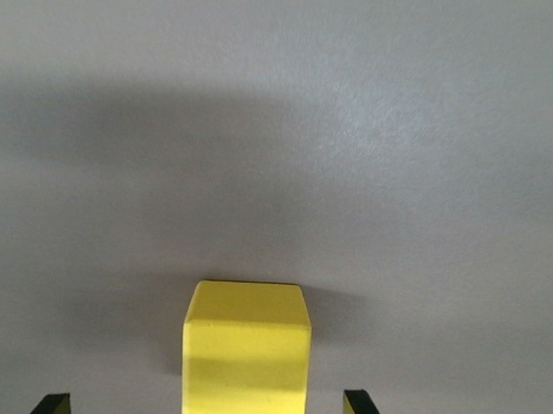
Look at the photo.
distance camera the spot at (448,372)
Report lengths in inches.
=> 9.1 inches
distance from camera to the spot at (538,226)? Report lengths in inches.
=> 8.7 inches
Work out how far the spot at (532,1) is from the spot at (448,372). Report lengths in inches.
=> 6.7 inches
